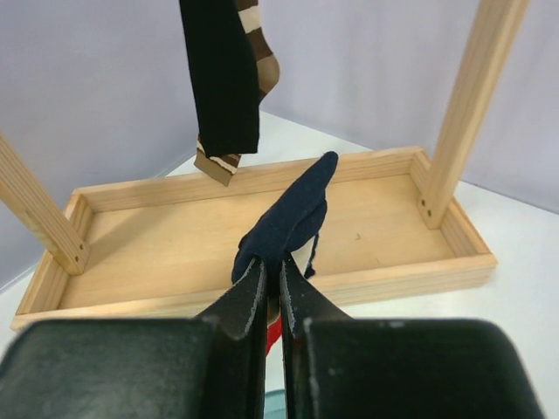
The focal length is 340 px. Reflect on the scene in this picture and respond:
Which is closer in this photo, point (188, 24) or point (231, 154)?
point (188, 24)

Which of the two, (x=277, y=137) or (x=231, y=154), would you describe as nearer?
(x=231, y=154)

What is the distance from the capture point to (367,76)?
0.580 metres

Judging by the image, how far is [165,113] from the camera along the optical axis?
66.8 cm

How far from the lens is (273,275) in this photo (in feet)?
0.370

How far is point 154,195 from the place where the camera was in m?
0.554

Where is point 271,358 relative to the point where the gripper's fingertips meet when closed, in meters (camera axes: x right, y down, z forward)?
(0.000, 0.026, -0.042)

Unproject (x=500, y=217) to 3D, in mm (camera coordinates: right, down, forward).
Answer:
(334, 11, 506)

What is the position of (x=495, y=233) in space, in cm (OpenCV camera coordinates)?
(31.3, 3.3, 48.6)

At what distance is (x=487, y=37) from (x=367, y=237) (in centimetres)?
27.5

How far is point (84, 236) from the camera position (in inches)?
20.72

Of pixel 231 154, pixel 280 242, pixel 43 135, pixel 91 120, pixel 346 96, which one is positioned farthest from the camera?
pixel 346 96

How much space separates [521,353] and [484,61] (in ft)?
1.026

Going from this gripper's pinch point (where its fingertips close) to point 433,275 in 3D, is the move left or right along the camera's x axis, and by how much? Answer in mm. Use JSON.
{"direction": "right", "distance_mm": 185}

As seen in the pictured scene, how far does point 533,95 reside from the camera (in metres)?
0.455

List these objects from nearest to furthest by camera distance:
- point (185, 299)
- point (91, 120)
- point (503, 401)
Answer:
point (503, 401) < point (185, 299) < point (91, 120)

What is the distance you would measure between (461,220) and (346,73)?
32.4 centimetres

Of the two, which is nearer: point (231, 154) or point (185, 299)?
point (185, 299)

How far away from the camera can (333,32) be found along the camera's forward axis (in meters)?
0.570

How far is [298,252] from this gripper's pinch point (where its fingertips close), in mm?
23

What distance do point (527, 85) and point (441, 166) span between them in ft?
0.551

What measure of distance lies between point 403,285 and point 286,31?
491 mm

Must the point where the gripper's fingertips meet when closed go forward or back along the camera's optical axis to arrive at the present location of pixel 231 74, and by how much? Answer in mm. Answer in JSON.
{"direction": "forward", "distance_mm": 207}

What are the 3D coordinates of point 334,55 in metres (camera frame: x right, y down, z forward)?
(0.099, -0.272, 0.595)

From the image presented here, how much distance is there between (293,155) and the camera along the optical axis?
645mm

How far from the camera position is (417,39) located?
497 millimetres

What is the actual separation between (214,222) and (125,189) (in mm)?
152
